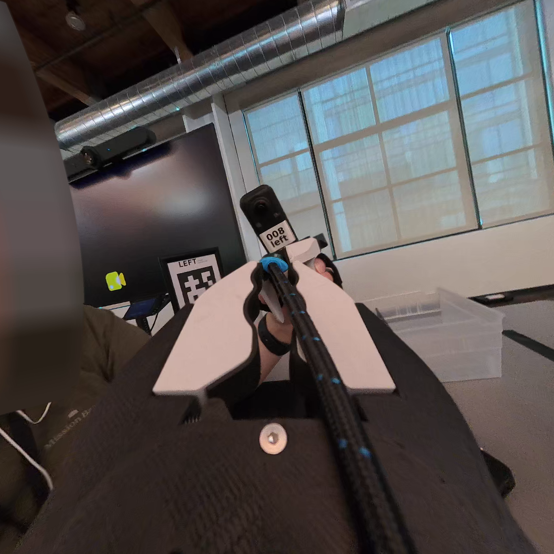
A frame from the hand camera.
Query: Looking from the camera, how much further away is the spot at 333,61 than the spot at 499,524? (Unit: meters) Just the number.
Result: 2.46
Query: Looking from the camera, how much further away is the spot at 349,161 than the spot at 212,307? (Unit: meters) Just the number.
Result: 2.63
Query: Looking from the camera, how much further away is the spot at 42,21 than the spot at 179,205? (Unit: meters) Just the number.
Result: 0.50
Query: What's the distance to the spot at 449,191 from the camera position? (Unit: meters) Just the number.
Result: 2.54
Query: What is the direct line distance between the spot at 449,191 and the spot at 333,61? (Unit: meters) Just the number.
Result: 1.89
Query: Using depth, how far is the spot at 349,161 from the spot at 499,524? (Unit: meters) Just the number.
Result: 3.12
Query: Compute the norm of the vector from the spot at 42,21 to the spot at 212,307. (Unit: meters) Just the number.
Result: 3.59
